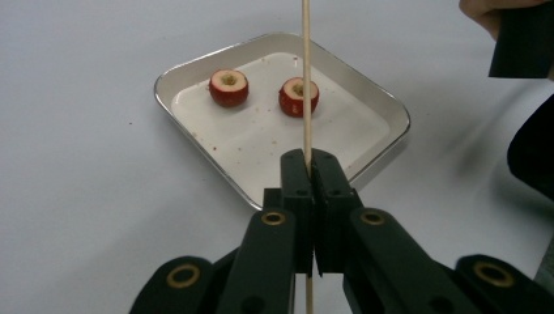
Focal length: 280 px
The camera sees the red cored fruit @ (228, 81) at a depth of 22 centimetres.
A grasp on the red cored fruit @ (228, 81) requires a jaw opening of about 3 centimetres.
